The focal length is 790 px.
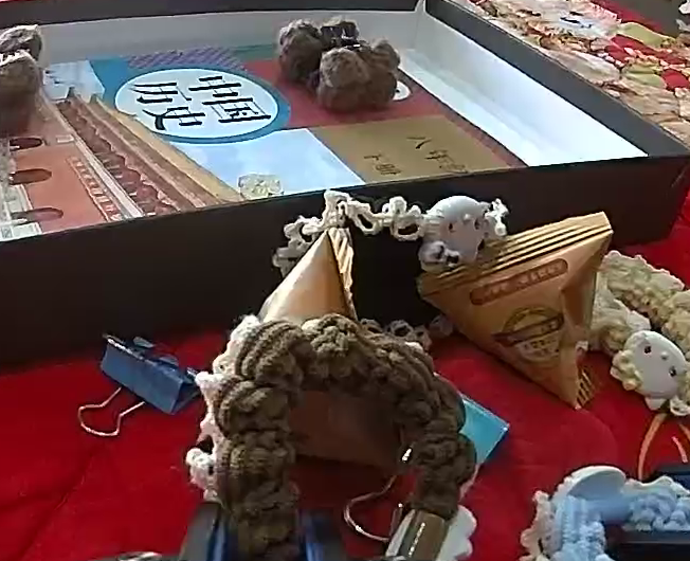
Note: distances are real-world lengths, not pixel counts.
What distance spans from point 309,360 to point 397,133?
0.698 ft

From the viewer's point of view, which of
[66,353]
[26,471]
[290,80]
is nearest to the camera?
[26,471]

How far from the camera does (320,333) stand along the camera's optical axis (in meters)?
0.154

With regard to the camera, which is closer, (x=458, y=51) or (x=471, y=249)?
(x=471, y=249)

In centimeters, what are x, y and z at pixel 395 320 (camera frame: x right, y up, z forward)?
(1.5, -1.2, 23.3)

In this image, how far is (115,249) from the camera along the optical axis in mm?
196

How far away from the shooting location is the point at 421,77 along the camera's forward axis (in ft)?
1.331

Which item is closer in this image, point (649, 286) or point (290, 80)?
point (649, 286)

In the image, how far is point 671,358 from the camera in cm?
22.8

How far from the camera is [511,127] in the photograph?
0.372 meters

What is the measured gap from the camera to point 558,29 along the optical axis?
22.42 inches

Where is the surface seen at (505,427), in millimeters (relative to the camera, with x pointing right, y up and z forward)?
(42, -37, 200)

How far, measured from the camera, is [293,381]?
15.1 centimetres

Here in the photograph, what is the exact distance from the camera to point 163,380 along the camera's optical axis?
0.199 metres

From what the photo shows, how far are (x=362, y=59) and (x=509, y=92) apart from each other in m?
0.094

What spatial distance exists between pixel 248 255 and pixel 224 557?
0.113 m

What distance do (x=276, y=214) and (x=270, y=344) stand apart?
7.0 centimetres

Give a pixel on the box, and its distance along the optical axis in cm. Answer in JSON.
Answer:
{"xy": [19, 308], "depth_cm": 19.1}
